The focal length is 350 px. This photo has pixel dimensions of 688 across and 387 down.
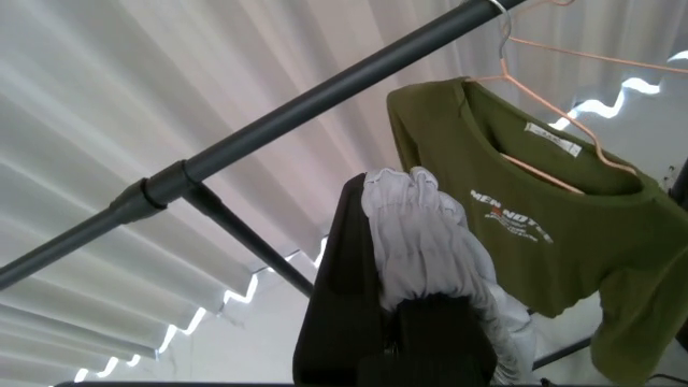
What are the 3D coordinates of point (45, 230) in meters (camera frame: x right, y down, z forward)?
(-0.928, 0.111, 1.084)

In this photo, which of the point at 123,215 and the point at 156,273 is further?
the point at 156,273

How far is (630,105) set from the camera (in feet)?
4.651

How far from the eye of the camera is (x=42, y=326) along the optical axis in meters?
1.305

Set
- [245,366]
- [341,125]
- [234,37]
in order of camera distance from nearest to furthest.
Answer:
1. [234,37]
2. [341,125]
3. [245,366]

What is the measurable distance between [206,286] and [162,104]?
0.870 meters

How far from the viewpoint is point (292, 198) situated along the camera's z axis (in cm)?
141.5

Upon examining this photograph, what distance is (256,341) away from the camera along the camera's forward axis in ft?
4.800

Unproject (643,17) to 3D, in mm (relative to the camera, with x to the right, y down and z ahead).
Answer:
(1066, -627, 1215)

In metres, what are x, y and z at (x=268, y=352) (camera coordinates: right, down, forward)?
(-0.296, 0.639, 1.415)

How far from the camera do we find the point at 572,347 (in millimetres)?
1032

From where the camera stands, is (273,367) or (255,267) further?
(255,267)

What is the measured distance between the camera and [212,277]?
1491mm

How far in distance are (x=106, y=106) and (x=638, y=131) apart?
184.0 centimetres

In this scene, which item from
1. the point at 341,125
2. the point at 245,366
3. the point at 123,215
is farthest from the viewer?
the point at 245,366

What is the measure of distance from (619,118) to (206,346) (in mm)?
1999

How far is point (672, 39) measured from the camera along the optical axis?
4.104ft

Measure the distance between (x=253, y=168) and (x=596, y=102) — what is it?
1437mm

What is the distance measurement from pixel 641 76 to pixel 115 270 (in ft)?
7.254

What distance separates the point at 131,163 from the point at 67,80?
0.962 feet

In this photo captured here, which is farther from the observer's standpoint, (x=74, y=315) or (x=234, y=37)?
(x=74, y=315)

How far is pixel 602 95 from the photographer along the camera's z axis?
4.701ft

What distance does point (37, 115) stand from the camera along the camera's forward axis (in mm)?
906
